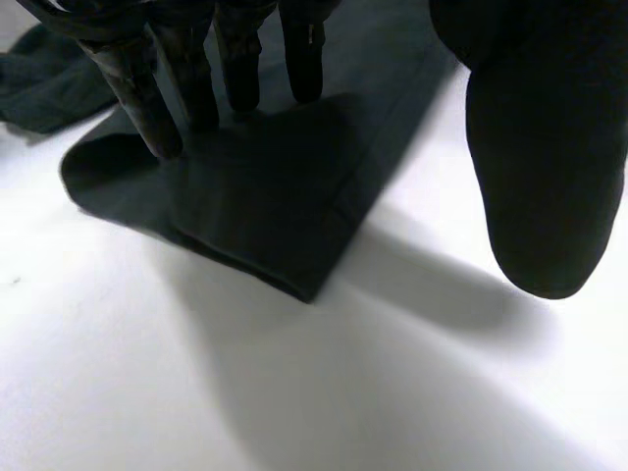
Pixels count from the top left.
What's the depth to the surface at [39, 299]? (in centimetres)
Estimated at 26.7 cm.
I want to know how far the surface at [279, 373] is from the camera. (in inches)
It's about 8.6 in away.
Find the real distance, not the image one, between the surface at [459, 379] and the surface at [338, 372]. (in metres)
0.064 m
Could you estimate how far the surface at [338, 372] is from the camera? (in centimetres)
Approximately 21.2 cm.
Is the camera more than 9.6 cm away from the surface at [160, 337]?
Yes.
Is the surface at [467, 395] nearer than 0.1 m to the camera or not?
No.
